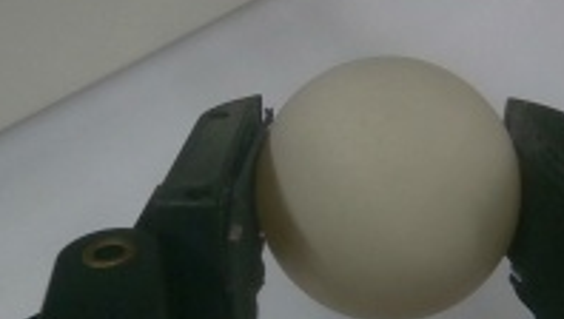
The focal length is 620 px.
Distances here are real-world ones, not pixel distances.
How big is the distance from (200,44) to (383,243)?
0.220 m

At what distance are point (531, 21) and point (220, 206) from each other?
0.266 meters

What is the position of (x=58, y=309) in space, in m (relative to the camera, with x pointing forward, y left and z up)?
(0.063, 0.022, -0.015)

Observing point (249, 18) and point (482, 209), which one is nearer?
point (482, 209)

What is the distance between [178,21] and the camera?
0.877ft

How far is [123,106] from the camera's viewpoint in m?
0.275

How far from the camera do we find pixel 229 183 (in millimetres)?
79

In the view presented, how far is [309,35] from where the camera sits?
290mm

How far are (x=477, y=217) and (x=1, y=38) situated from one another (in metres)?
0.185

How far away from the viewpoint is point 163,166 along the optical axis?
264 millimetres

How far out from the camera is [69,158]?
0.871ft

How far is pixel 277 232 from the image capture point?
0.090m

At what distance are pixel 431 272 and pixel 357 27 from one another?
22.3 cm

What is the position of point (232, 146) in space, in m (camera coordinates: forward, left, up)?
(0.087, 0.007, 0.002)

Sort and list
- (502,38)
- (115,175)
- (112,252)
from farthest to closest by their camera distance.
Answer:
1. (502,38)
2. (115,175)
3. (112,252)

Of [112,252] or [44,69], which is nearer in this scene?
[112,252]

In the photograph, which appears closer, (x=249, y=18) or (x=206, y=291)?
(x=206, y=291)

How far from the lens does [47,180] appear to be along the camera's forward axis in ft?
0.858

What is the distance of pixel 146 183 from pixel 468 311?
0.139 m

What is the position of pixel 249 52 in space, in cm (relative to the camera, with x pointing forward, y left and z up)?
(28.6, 1.5, 5.0)

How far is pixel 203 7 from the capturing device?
26.8cm

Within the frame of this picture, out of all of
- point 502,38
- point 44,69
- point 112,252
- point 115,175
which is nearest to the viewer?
point 112,252
